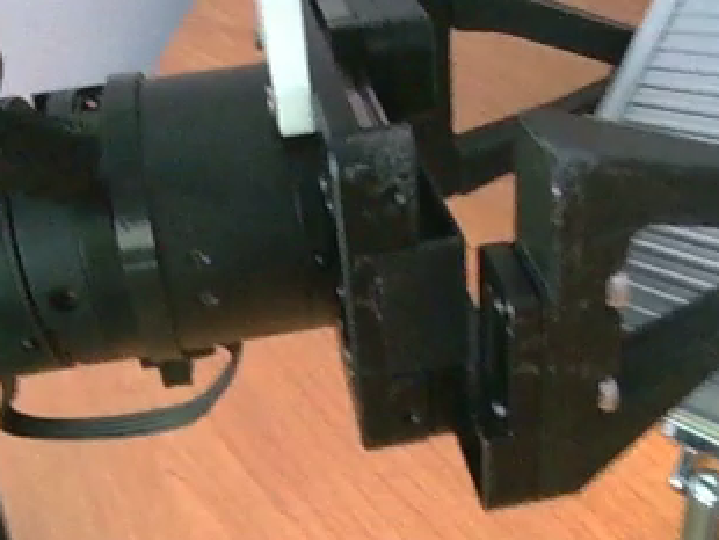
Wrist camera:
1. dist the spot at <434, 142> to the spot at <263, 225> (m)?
0.085 m
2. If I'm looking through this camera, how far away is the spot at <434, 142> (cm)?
24.3 cm
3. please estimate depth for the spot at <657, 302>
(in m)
0.200 m
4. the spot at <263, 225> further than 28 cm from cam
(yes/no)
no
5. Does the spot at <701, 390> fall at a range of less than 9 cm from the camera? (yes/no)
no
